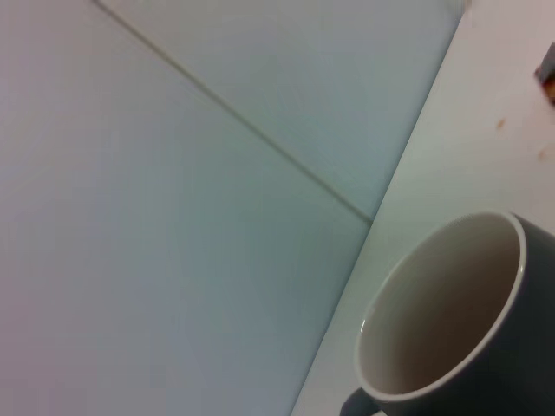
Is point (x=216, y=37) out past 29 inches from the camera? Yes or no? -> no
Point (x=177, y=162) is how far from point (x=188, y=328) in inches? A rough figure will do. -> Straight line: 5 inches.
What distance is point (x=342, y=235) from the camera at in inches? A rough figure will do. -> About 19 inches from the camera.
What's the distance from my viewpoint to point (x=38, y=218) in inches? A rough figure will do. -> Looks like 14 inches.
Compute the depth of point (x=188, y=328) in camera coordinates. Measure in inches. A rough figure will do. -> It's roughly 15 inches from the lens.
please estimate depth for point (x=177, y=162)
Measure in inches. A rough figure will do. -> 17 inches from the camera.
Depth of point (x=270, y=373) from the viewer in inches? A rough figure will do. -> About 16 inches.
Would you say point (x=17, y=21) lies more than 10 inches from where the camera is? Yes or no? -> yes
